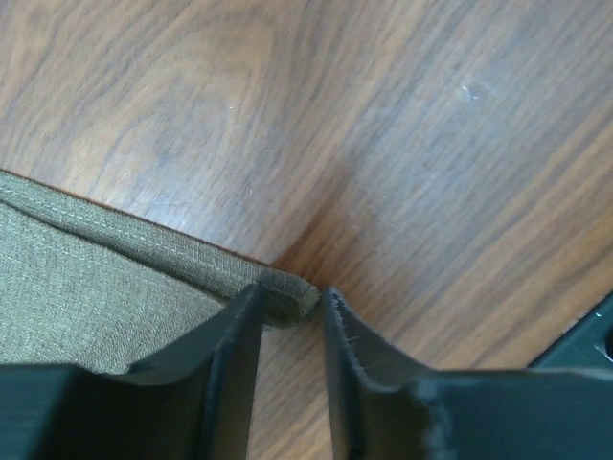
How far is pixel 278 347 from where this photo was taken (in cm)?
10.5

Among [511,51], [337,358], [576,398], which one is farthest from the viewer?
[511,51]

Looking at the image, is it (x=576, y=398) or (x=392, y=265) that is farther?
(x=392, y=265)

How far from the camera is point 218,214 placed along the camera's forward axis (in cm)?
14.8

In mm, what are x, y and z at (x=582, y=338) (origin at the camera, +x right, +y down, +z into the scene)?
(112, 44, 153)

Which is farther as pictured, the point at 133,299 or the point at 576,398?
the point at 133,299

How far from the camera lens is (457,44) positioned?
13.0 centimetres

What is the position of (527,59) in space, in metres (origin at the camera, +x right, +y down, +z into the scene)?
(0.076, -0.061, 0.130)

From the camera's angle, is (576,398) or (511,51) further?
(511,51)

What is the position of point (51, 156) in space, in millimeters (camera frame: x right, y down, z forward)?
(-102, -30, 144)

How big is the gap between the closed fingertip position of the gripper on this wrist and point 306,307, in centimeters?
3.2

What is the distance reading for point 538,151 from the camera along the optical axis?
0.138m

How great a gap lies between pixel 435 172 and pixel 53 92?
147 millimetres

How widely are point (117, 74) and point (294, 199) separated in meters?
0.080

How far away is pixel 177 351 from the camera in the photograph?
7.9 centimetres

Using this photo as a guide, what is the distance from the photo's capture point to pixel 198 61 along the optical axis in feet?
0.441

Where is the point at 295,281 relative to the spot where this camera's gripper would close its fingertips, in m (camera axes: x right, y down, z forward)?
(0.001, -0.005, 0.000)

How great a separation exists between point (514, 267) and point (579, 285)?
0.092 feet

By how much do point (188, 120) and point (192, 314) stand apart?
0.079 m

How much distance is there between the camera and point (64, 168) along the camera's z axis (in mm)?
145

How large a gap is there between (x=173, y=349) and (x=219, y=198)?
3.02 inches

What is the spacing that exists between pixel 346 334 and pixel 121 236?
106 millimetres

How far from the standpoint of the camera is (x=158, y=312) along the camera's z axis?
6.25 inches

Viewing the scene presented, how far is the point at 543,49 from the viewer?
12.9 cm

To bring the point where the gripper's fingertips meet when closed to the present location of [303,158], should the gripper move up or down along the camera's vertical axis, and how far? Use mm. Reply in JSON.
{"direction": "up", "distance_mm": 53}

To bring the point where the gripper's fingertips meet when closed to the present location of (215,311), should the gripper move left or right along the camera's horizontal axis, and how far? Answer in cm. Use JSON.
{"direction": "left", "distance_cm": 3.3}

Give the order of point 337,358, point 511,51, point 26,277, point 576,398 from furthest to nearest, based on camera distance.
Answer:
point 26,277 → point 511,51 → point 337,358 → point 576,398
